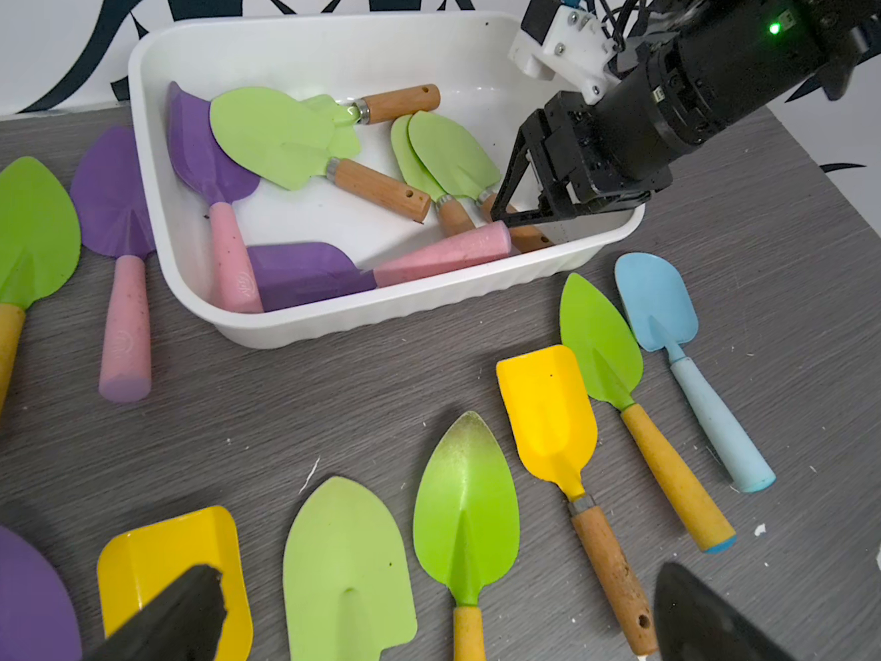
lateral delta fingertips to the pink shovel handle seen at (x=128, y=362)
Left 0.175 m.
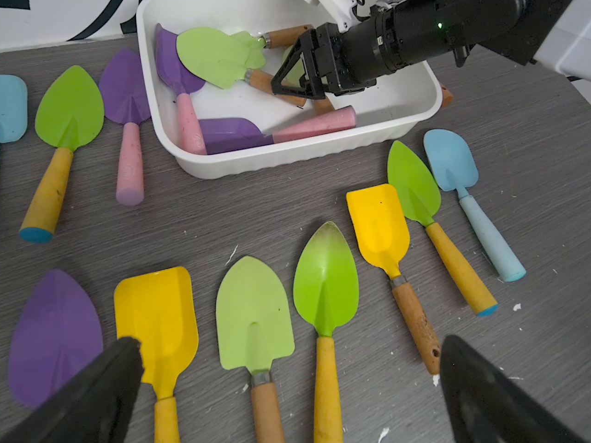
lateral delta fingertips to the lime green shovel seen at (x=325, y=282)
Right 0.045 m.
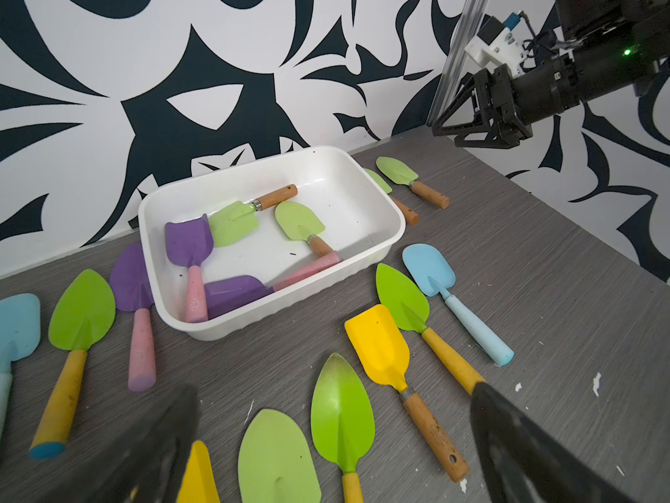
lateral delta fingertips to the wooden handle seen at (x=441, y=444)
Right 0.118 m.
